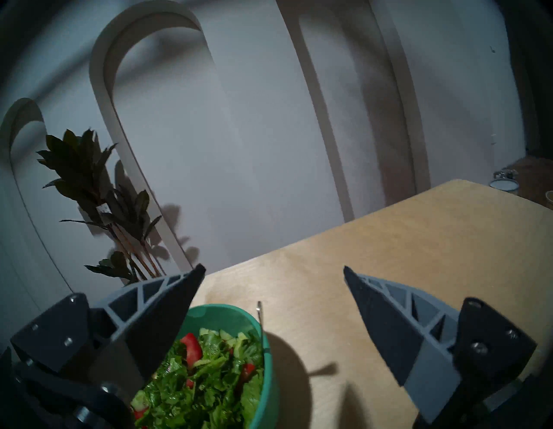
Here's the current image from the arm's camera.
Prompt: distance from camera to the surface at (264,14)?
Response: Approximately 110.8 centimeters

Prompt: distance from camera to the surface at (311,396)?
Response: Approximately 20.9 centimeters

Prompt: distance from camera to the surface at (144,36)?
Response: Approximately 119.0 centimeters

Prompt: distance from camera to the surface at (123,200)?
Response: Approximately 125.3 centimeters

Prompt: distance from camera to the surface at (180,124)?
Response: Approximately 141.2 centimeters

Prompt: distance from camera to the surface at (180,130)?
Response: Approximately 142.3 centimeters

